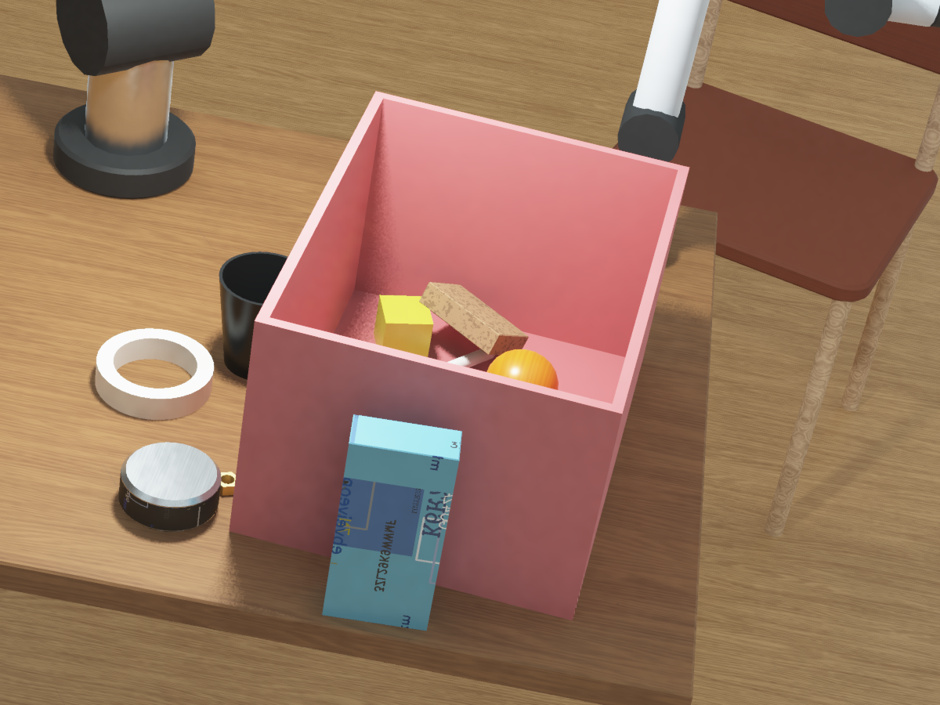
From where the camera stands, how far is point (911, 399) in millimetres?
3858

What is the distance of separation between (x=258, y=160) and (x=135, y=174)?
6.45 inches

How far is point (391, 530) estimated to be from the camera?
6.107 ft

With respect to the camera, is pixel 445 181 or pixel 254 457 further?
pixel 445 181

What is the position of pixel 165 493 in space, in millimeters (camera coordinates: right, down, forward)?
(-254, 118, 1958)

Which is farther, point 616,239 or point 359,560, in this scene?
point 616,239

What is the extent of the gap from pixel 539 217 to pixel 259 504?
0.430m

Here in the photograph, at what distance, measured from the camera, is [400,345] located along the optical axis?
2.201 metres

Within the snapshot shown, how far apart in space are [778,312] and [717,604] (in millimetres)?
791

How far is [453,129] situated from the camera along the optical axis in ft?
7.140

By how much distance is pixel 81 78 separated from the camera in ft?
14.052

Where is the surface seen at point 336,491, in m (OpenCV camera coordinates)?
(-0.110, 0.115, 1.936)

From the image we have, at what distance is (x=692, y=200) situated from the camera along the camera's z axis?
336.8 centimetres

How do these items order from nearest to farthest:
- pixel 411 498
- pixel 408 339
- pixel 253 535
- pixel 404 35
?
pixel 411 498, pixel 253 535, pixel 408 339, pixel 404 35

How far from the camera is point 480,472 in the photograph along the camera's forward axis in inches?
74.57

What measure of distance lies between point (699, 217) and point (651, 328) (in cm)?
23.1

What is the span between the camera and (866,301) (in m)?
4.079
